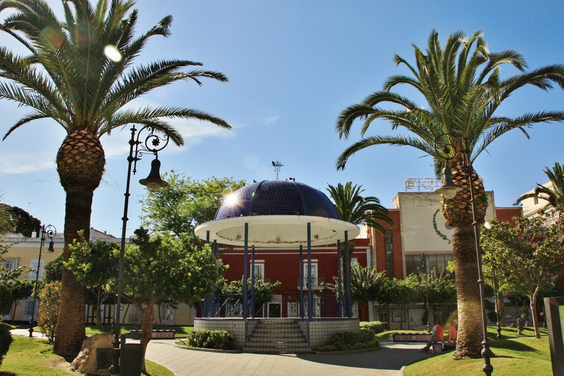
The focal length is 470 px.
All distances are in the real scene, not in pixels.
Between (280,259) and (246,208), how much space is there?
21260mm

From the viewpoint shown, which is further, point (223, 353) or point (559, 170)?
point (559, 170)

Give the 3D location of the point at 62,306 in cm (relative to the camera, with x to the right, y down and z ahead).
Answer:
(-634, 343, 1352)

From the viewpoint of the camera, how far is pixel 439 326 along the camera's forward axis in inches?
700

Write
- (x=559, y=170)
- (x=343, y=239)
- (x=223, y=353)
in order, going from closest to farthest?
(x=223, y=353), (x=343, y=239), (x=559, y=170)

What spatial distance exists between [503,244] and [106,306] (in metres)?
30.8

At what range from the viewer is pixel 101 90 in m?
14.7

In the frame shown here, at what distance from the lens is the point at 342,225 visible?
66.3ft

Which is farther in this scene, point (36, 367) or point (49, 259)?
point (49, 259)

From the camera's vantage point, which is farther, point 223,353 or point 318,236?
point 318,236

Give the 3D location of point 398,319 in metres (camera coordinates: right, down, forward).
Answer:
(10.01, 11.27, 40.25)

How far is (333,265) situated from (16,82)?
3050 centimetres

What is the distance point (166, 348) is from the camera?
19703 millimetres

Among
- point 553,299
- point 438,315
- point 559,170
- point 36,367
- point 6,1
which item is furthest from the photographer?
point 438,315

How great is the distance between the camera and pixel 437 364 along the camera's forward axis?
13336 millimetres

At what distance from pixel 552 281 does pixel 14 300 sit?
145ft

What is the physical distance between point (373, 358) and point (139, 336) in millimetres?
11948

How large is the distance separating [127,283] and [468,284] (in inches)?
388

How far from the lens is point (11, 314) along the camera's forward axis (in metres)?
39.7

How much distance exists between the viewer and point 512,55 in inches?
592

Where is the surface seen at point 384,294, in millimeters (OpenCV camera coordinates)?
(7590, 7897, 34781)

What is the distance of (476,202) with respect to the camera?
1448 centimetres

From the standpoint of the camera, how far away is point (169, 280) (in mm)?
12523
